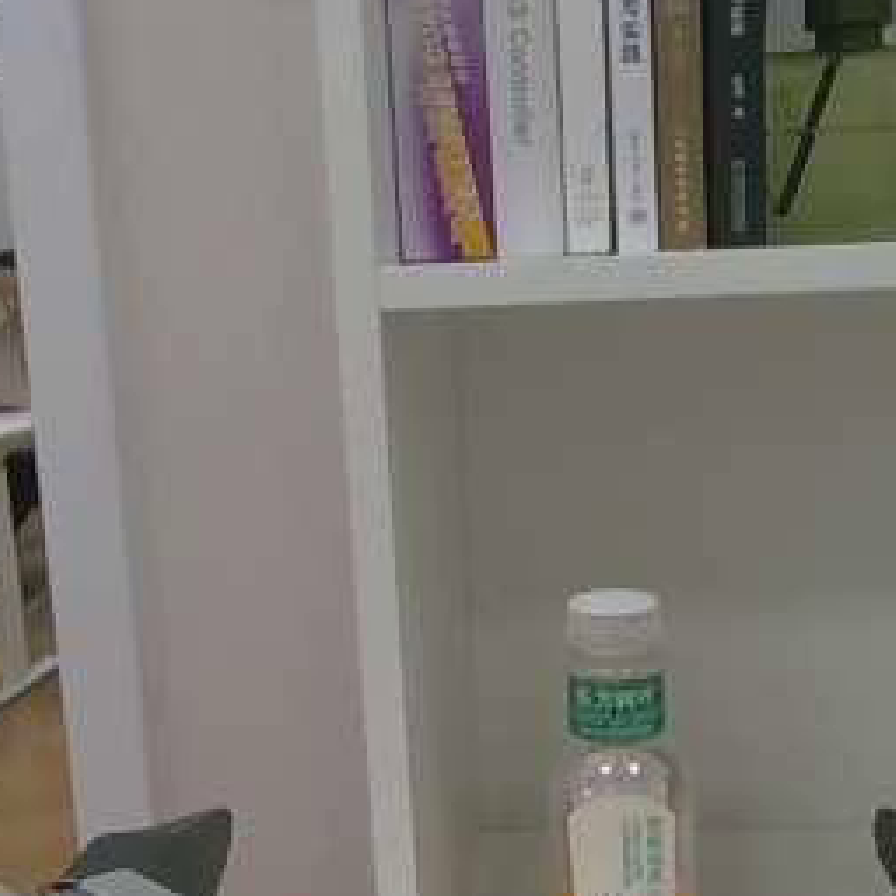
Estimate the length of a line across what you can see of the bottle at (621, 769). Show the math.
Actual size ≈ 4.8 cm
Endpoints: (562, 772), (677, 768)
Size in pixels = √((677 − 562)² + (772 − 768)²) = 115 px
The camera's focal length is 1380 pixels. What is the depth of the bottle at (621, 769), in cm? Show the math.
Distance from the camera = focal length × actual size ÷ size in pixels = 1380 × 4.8 ÷ 115 = 57.6 cm
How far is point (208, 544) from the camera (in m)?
0.855
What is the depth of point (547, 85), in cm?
59.6
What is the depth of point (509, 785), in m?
0.847
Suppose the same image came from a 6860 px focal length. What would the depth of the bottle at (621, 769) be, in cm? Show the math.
Distance from the camera = focal length × actual size ÷ size in pixels = 6860 × 4.8 ÷ 115 = 286.3 cm
